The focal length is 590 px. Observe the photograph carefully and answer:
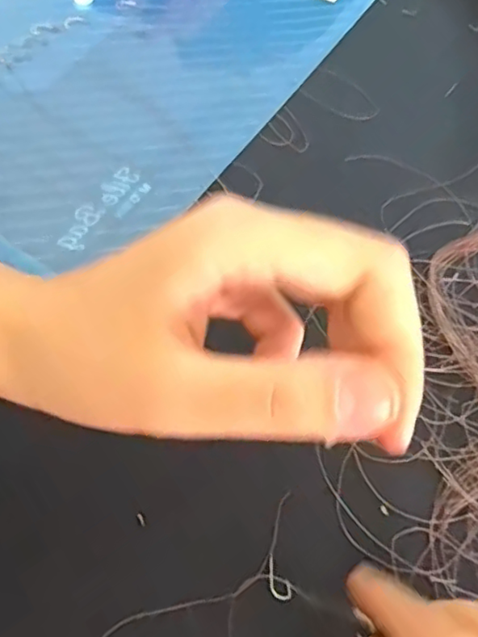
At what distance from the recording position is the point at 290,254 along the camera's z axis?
0.470ft

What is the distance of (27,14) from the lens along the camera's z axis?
1.062ft

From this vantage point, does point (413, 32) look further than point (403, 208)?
Yes

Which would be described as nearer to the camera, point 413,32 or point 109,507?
point 109,507

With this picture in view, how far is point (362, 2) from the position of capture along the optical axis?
1.202 ft

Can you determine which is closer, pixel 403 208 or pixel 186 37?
pixel 403 208

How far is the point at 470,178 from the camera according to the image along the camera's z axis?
1.032ft

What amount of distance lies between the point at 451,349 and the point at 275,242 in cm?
16.0

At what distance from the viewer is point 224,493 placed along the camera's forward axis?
26.5cm

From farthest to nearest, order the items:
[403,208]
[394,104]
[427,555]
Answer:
[394,104], [403,208], [427,555]

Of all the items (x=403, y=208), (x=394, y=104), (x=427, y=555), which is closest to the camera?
(x=427, y=555)

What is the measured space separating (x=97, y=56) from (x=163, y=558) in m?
0.27

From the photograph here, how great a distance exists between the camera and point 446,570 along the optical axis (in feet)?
0.79

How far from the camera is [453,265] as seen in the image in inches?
11.50

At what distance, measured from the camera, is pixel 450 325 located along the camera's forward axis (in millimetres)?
279

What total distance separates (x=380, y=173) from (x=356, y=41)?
101 millimetres

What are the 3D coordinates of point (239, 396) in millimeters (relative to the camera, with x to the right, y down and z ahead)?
(0, 17, 136)

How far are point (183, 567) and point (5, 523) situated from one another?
76mm

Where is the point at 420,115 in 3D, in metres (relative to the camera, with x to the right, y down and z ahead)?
(0.103, -0.117, 0.333)

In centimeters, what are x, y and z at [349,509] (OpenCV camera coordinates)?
(4.3, 7.4, 24.8)

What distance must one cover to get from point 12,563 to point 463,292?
231 mm

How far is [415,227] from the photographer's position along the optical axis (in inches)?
11.71

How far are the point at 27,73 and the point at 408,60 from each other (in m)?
0.23
